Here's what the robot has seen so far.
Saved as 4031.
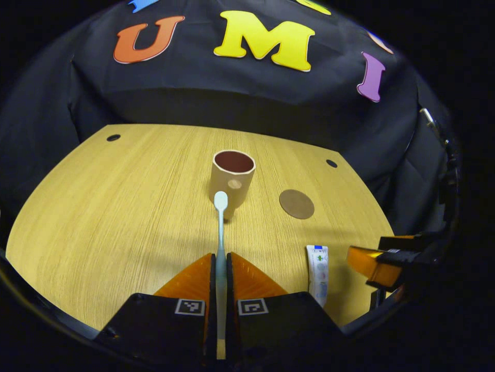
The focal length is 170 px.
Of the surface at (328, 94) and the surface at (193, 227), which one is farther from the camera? The surface at (328, 94)
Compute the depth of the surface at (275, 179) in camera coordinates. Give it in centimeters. 41.5 centimeters
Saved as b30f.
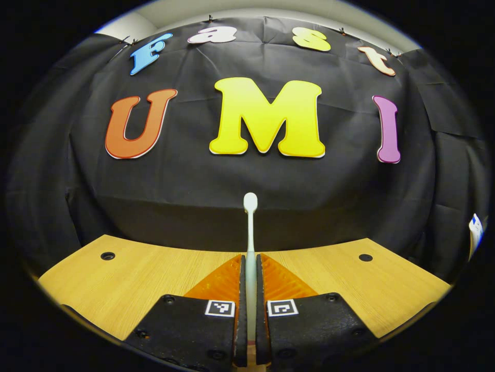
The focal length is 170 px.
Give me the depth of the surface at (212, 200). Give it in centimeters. 42.8 centimeters
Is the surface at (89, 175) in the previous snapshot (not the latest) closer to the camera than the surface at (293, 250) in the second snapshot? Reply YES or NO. YES
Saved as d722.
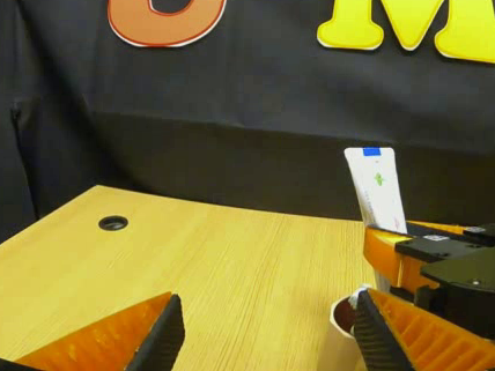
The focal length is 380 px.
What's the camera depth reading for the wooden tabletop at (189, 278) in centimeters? 46.8 centimeters
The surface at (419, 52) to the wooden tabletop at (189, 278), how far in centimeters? 50.7 centimeters
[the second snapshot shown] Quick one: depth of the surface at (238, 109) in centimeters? 42.4 centimeters
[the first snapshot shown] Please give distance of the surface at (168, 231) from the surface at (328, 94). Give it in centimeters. 68.5 centimeters
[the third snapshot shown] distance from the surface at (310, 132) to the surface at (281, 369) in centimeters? 40.1 centimeters
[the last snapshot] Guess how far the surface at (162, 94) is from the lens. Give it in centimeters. 62.3 centimeters
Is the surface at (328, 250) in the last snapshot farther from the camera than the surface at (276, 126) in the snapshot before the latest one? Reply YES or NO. YES
